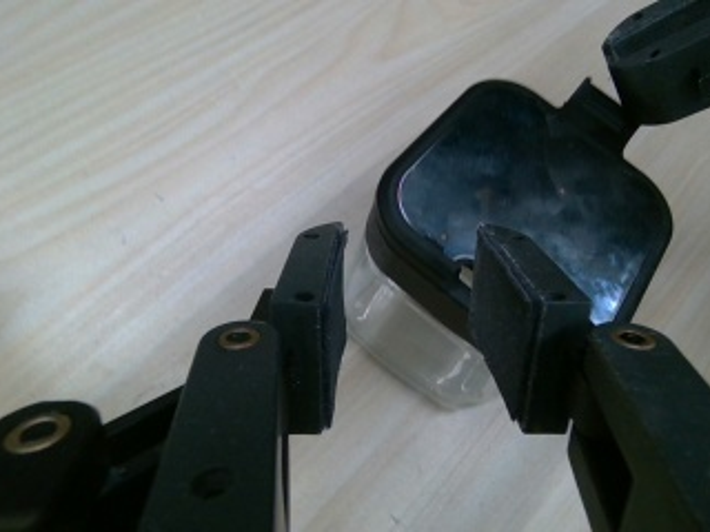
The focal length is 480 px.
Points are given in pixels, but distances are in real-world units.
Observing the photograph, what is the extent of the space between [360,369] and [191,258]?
0.082 meters

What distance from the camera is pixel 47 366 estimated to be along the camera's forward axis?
17.4 cm

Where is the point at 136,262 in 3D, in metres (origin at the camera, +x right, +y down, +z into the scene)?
(-0.086, -0.001, 0.195)

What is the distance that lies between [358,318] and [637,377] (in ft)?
0.468

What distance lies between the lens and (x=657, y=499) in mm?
51

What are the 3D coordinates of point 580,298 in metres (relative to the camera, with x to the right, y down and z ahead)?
(0.037, 0.005, 0.076)

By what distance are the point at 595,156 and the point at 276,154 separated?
0.140 meters

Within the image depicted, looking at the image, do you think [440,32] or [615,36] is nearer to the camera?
[615,36]

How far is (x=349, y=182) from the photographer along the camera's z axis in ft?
0.745

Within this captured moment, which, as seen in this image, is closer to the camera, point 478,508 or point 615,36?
point 615,36

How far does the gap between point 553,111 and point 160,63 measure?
0.187 metres

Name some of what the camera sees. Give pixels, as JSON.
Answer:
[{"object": "clear wall", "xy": [409, 342]}]

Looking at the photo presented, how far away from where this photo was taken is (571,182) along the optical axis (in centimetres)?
13.5

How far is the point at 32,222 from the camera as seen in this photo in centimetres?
19.4

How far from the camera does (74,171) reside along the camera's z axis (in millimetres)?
206

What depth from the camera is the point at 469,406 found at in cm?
19.3

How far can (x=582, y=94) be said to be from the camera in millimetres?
145
